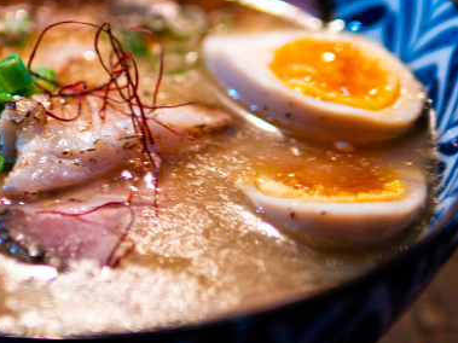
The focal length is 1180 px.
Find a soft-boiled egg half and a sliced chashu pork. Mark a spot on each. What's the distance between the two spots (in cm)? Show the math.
Soft-boiled egg half: at (318, 83), depth ≈ 32.1 cm
Sliced chashu pork: at (88, 139), depth ≈ 29.6 cm
Offset across the image ≈ 6.5 cm
Depth offset = 32.1 - 29.6 = 2.5 cm
Total distance = sqrt(offset across the image^2 + depth offset^2) = sqrt(6.5^2 + 2.5^2) = 7.0 cm
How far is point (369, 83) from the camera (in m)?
0.317
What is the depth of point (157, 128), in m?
0.305
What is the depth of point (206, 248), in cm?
27.1
